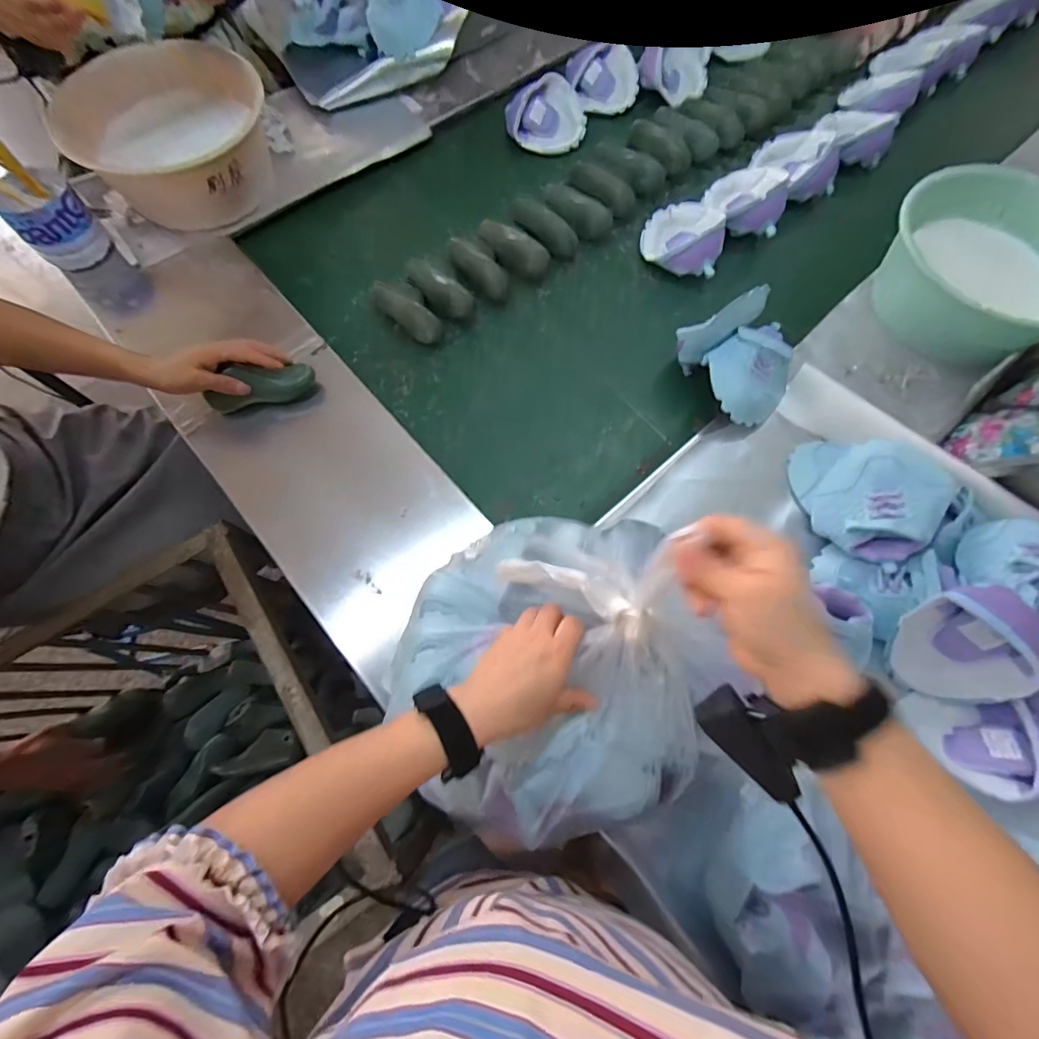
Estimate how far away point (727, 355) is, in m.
0.62
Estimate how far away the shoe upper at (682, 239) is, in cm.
80.7
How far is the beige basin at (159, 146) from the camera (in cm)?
77.0
